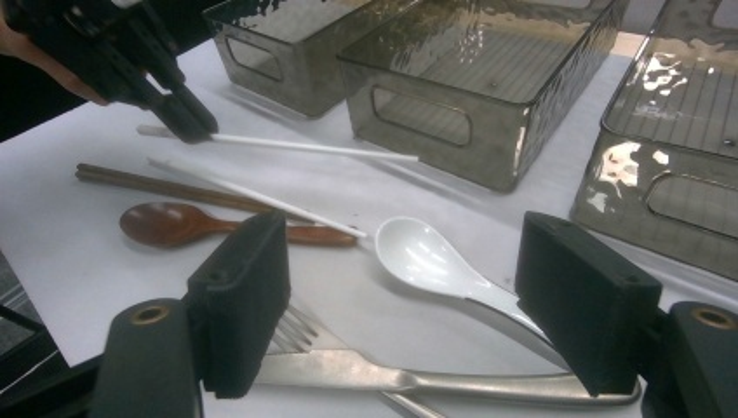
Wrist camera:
Guess how far point x=249, y=401 is from the lens. I need it in centimetres. Just the number.
Answer: 20.1
Tell me the distance between the camera and point x=576, y=128. I need it in centimetres. Just the number.
Answer: 31.4
Looking at this photo, what's the depth of point x=700, y=248? I need it in centimetres. Just the number.
Answer: 20.6
What is the distance between the camera and point x=72, y=169? I need it in centimetres. Just the number.
Answer: 36.9
does the camera sit more than 70 centimeters from point x=308, y=60
Answer: Nope.
For this image, determine the depth of point x=575, y=178. I need it in centimetres. Just the number.
Answer: 27.8
For this image, determine the depth of point x=611, y=25. I need it in centimetres. Just the number.
Answer: 32.9
Estimate the real-world distance between point x=611, y=25 and point x=575, y=178. I need it in centimetres. Just the number.
Answer: 16.0
